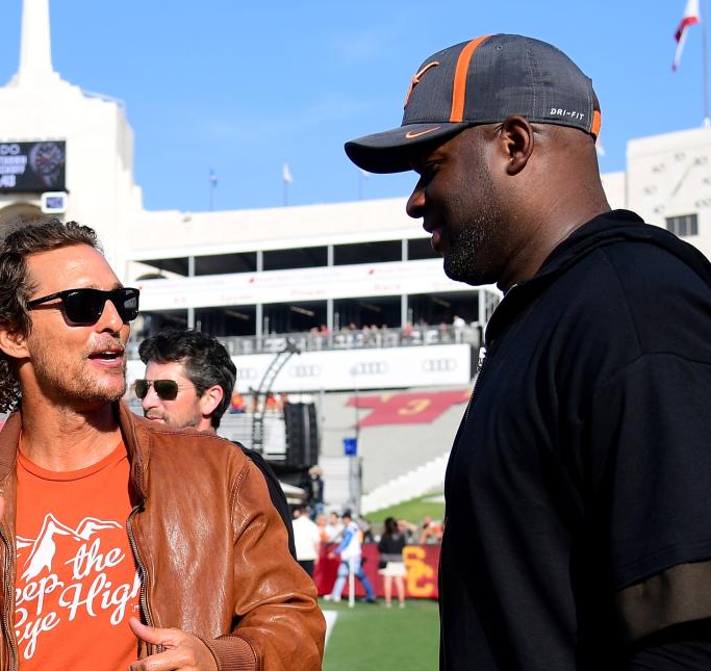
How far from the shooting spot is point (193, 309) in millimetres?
61674

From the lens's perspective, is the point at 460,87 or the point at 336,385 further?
the point at 336,385

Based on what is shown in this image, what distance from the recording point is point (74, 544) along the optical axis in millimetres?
2814

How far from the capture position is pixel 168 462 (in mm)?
2891

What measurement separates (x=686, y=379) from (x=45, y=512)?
1803mm

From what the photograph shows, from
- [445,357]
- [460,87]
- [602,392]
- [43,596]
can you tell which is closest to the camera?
[602,392]

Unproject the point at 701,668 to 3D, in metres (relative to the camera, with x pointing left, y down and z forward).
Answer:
(-0.45, 0.43, 1.54)

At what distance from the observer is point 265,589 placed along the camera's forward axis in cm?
279

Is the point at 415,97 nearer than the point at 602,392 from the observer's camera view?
No

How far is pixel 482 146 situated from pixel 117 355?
1410 mm

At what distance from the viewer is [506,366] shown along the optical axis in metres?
1.82

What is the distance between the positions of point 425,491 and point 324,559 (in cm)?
1628

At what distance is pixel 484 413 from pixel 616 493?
0.93 ft

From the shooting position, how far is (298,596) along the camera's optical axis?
2.82 m

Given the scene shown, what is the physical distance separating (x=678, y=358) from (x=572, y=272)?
0.27 metres

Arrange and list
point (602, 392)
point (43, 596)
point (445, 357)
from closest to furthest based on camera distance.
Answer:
1. point (602, 392)
2. point (43, 596)
3. point (445, 357)

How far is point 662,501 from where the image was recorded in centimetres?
156

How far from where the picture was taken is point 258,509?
285 centimetres

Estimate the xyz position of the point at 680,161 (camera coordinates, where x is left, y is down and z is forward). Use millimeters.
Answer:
(-15210, -8133, 56152)

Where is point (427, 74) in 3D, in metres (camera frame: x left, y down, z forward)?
(-0.12, -0.45, 2.07)

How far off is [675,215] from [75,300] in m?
55.8

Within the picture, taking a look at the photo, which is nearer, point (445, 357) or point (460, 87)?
point (460, 87)

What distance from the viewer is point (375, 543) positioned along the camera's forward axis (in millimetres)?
22405
